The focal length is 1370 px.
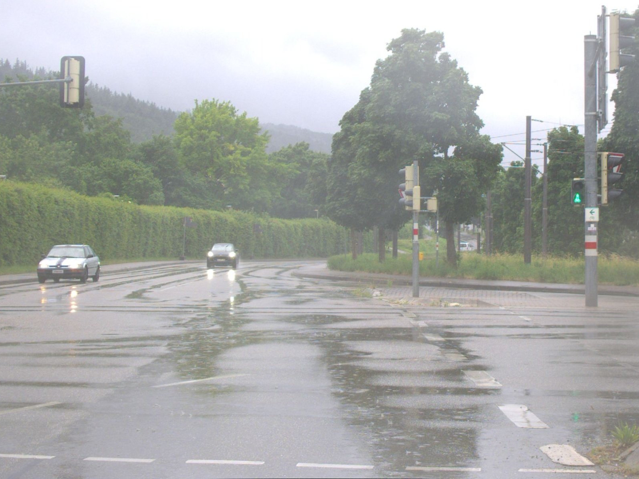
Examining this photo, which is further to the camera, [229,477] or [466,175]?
[466,175]

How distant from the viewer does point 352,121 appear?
64.2 meters

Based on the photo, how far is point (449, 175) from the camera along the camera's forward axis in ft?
166

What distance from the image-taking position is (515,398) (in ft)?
42.0

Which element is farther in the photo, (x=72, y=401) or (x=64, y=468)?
(x=72, y=401)

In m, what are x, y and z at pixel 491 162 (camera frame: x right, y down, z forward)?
(6.54, -2.91, 52.02)

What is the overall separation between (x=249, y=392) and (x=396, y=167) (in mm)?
39762

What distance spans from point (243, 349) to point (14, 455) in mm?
8554

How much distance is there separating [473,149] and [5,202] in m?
19.3

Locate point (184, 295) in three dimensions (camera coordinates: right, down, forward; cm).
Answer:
(-338, 139, 3422)

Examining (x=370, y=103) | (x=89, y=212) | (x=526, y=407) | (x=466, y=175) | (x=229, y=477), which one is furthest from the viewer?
(x=89, y=212)

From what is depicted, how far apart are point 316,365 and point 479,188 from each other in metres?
35.7

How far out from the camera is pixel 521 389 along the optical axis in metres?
13.6

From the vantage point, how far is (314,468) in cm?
902

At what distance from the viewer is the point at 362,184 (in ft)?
205

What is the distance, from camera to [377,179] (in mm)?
52494

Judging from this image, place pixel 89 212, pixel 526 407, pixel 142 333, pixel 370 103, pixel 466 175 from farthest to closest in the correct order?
pixel 89 212, pixel 370 103, pixel 466 175, pixel 142 333, pixel 526 407

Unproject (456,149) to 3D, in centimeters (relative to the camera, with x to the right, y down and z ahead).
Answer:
(540, -353, 5405)

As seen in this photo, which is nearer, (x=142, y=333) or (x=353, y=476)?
(x=353, y=476)

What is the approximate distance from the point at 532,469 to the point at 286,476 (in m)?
1.65

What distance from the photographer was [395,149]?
52.0m

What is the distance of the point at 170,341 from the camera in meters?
18.9

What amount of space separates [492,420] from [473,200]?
4147cm
